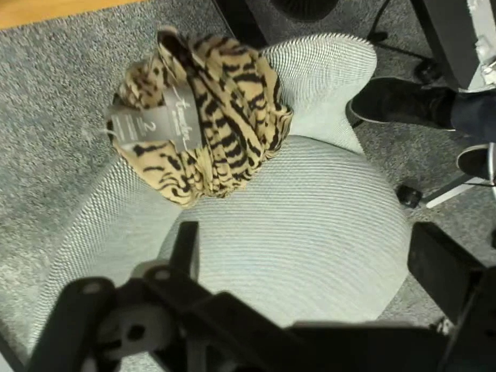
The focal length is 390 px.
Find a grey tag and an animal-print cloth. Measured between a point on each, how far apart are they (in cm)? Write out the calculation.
Grey tag: at (167, 123), depth ≈ 24.8 cm
Animal-print cloth: at (228, 74), depth ≈ 24.5 cm
Difference across the image ≈ 4.9 cm
Depth difference = 24.8 − 24.5 = 0.3 cm
Straight-line distance = √(difference across the image² + depth difference²) = √(4.9² + 0.3²) = 4.9 cm
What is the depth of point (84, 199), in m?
0.26
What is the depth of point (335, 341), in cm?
9.0
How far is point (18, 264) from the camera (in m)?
1.06
